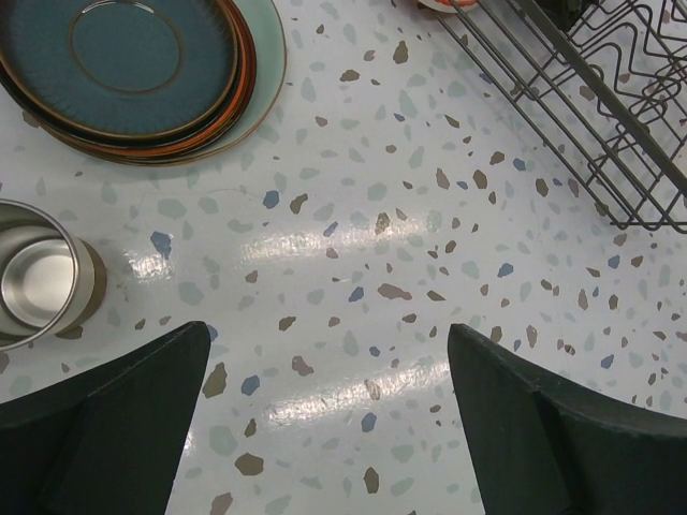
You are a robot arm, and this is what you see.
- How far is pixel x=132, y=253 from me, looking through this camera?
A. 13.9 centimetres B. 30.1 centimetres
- B
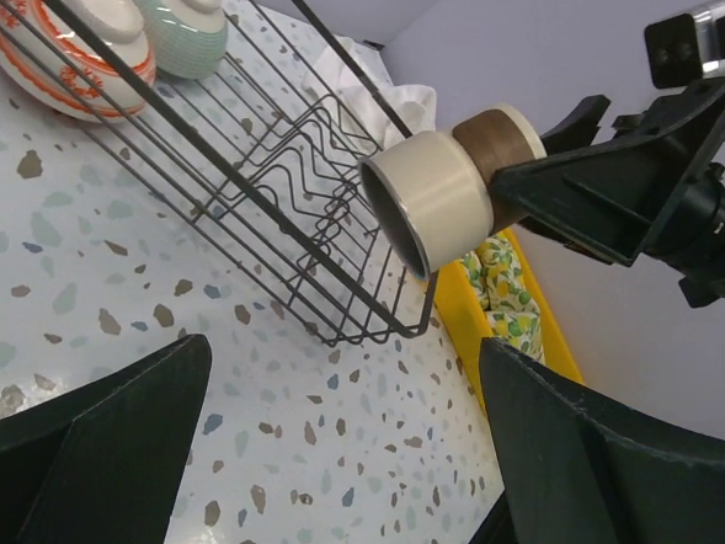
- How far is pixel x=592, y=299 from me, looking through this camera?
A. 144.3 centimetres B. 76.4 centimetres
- B
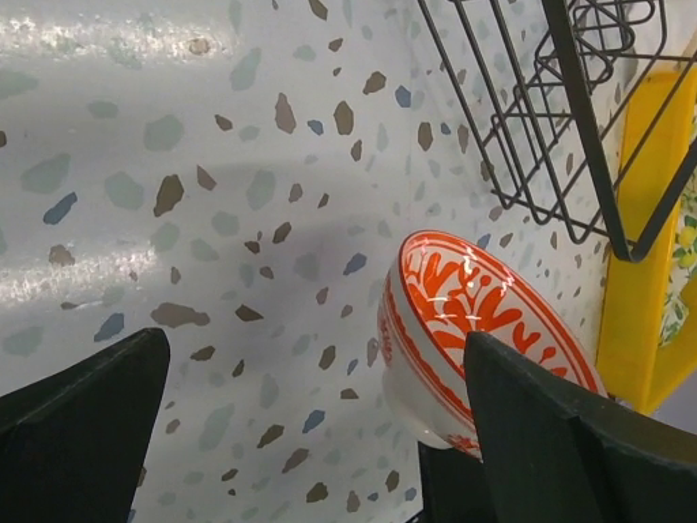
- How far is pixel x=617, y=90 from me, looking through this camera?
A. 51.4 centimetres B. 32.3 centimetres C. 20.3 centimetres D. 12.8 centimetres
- A
